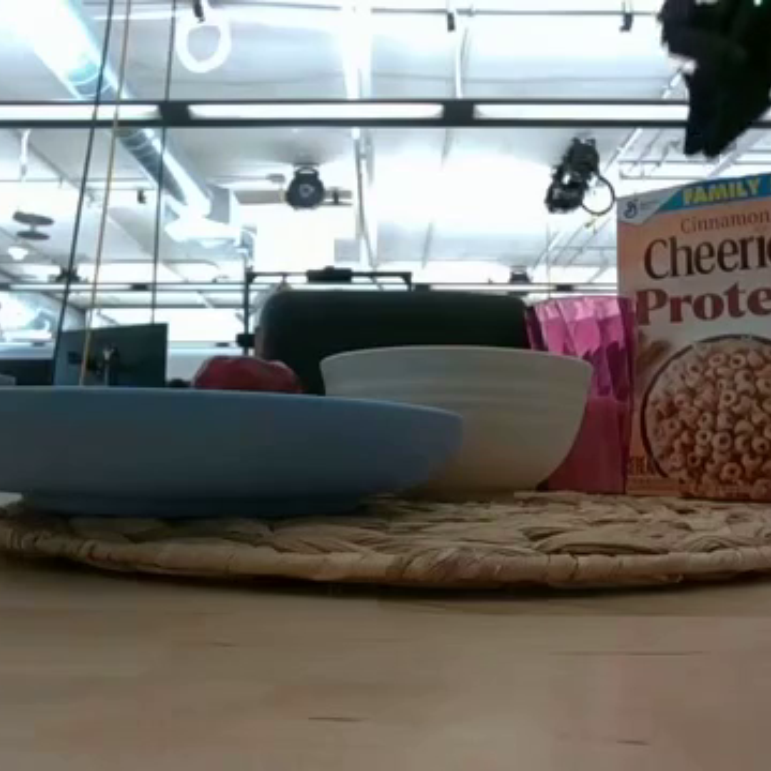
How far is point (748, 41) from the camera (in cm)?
56.0
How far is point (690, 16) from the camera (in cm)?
61.1
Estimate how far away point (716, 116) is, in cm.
60.9
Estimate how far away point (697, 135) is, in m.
0.629
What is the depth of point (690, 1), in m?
0.605
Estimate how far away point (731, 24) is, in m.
0.599
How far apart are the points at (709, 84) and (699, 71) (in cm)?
2.4
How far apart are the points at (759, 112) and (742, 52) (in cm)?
11.6
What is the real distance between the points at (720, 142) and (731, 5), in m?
0.117
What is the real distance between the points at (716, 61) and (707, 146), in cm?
13.5
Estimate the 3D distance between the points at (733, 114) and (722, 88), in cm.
6.8
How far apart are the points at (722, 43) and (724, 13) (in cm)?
8.1
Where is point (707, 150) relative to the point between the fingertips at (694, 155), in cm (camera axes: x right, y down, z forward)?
1.8, -0.8, 1.2
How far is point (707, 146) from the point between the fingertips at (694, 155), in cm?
2.4
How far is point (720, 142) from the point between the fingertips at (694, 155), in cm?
2.9
